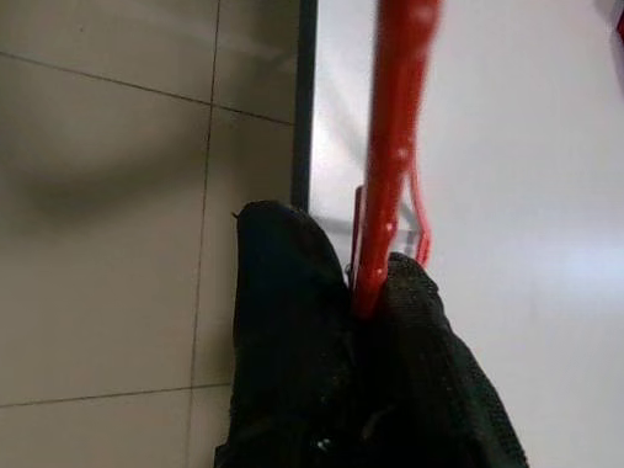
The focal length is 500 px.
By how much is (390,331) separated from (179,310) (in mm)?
914

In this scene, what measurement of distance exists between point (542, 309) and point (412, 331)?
29.5cm

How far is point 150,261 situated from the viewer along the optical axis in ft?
2.971

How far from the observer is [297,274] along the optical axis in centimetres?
7.3

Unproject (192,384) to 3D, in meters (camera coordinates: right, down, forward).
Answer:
(-0.225, 0.283, 0.949)

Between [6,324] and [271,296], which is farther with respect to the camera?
[6,324]

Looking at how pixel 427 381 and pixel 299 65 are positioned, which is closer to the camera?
pixel 427 381

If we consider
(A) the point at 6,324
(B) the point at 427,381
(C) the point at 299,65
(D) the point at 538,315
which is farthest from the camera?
(A) the point at 6,324

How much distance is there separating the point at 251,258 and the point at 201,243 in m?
0.898

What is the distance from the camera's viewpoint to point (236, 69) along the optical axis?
3.214ft

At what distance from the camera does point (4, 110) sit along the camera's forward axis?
0.812 m

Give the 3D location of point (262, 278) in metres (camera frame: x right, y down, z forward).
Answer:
(-0.007, 0.007, 0.073)

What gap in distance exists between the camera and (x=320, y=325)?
0.223 ft

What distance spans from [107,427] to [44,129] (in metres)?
0.518

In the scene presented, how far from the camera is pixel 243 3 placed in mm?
984

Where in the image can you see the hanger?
(396, 94)

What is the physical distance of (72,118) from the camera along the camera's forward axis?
843mm

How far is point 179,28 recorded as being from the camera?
0.916 meters
